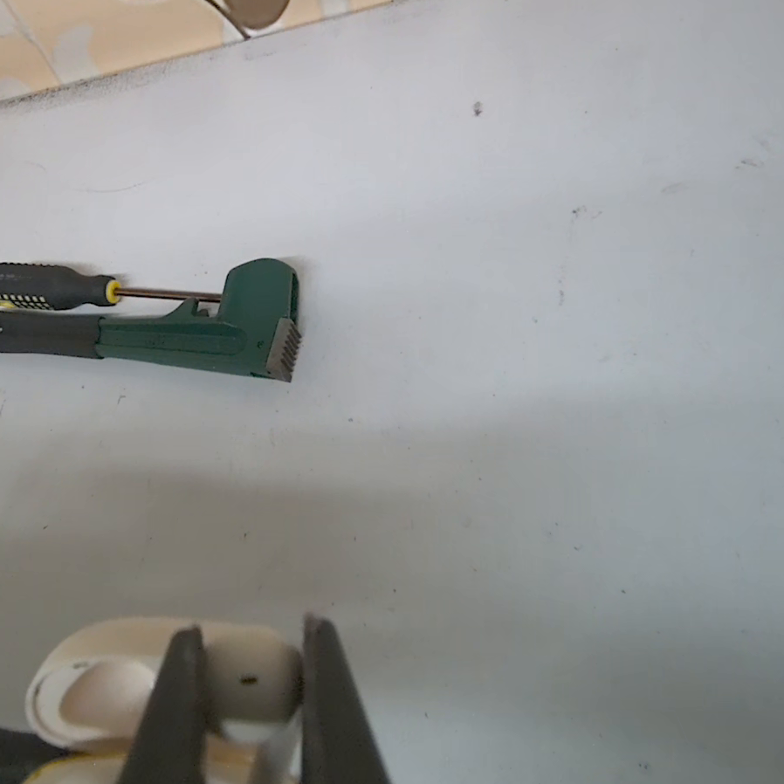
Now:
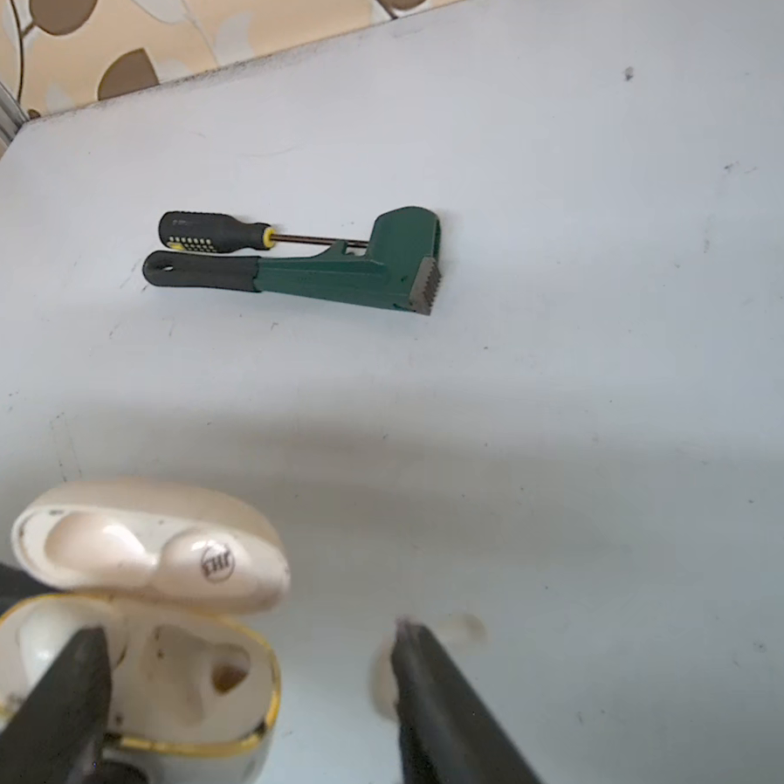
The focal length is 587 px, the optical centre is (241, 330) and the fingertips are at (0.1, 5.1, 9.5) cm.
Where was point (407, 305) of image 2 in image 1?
[265, 373]
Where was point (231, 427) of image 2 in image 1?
[71, 531]
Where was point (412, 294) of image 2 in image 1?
[270, 362]
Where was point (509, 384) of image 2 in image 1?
[376, 463]
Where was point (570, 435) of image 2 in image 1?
[441, 522]
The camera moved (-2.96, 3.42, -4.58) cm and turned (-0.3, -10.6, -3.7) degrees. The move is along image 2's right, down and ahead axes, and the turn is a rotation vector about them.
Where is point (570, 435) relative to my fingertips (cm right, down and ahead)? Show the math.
Match in image 1: (441, 522)
Lens distortion: small
Corrected for the turn = (441, 522) rotated by (0.3, 10.6, 3.7) degrees = (557, 552)
Disparity in y = 552 - 435 = 117 px
Pixels from centre = 552 - 330 = 222 px
Depth = (focal length * move down - pixels from centre * move ahead) / disparity = (587 * 3.42 - 222 * (-4.58)) / 117 = (2007.54 - (-1016.76)) / 117 = 3024.3 / 117 = 25.8 cm
Right of the camera ~ 14.4 cm
Down from the camera ~ 4.3 cm
Offset = (right, down, depth) - fingertips = (14.4, 4.3, 25.8) - (0.1, 5.1, 9.5) = (14.3, -0.8, 16.3) cm
Is that point where the fingertips would close? no
